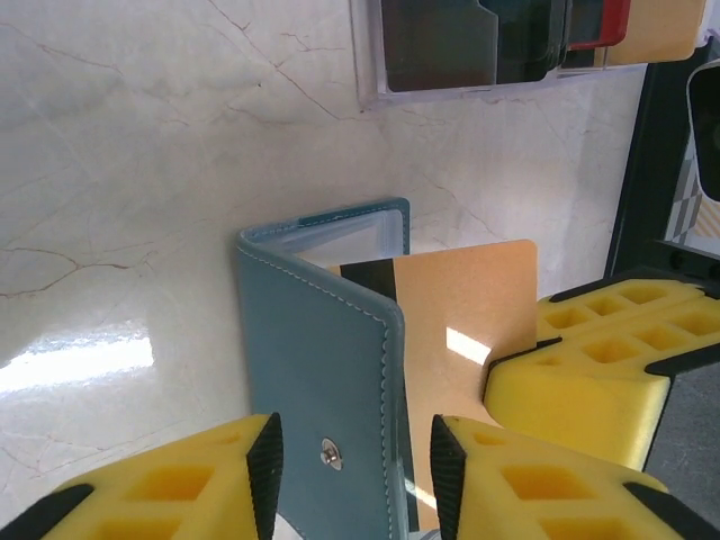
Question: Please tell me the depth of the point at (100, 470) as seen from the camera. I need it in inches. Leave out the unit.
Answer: 2.6

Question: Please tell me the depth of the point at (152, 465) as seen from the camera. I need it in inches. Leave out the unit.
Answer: 2.7

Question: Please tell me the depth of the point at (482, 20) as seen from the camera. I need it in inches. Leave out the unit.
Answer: 5.5

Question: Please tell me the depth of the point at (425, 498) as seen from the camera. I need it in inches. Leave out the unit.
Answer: 4.8

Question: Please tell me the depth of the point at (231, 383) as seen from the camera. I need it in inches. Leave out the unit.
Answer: 6.1

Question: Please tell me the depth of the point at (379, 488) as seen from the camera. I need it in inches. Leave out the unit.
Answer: 4.3

